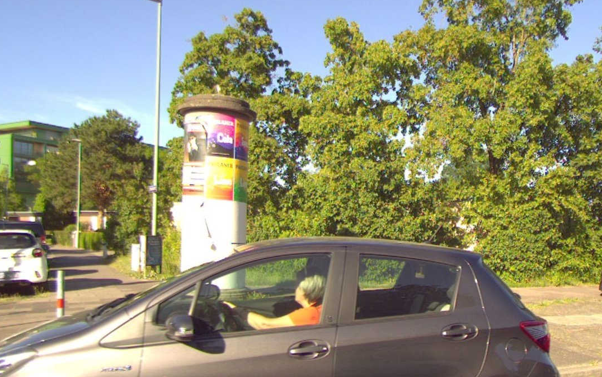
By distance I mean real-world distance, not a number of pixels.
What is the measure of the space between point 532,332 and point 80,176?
5496 cm

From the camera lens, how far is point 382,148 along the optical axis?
19.3m

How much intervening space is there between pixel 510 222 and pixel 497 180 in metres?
1.48

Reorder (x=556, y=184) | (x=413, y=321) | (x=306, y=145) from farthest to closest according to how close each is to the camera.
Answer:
(x=306, y=145) > (x=556, y=184) > (x=413, y=321)

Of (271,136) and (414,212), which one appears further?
(271,136)

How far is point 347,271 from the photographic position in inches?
140

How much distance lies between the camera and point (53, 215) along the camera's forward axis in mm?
63778

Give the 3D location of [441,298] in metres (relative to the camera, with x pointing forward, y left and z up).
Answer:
(4.43, -1.16, -0.87)

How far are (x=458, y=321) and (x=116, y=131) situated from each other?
180 feet

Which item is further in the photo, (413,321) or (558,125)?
(558,125)

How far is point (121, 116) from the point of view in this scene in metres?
57.7

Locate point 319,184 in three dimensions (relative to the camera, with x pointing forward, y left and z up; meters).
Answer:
(17.40, -0.59, 0.13)

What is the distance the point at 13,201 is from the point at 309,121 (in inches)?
3128

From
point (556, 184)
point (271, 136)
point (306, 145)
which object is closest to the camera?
point (556, 184)

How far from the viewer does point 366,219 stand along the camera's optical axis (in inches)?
650

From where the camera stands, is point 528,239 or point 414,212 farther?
point 414,212

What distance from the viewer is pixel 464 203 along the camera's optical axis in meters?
17.6

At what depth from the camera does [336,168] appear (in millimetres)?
16854

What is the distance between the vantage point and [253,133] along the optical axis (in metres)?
18.7

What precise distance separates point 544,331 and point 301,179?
15.1 meters

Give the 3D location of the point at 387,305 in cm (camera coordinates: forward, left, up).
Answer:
(324, -52, -67)

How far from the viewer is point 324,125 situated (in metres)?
17.9

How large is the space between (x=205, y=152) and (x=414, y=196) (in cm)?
770
